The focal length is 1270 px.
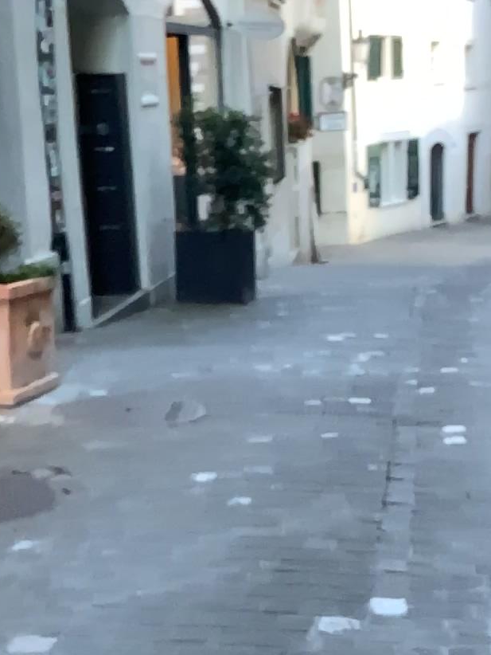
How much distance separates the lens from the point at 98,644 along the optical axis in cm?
307

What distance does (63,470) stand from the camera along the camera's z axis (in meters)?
4.67

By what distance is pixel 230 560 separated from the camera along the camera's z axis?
367 centimetres

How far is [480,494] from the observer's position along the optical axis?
13.9 ft
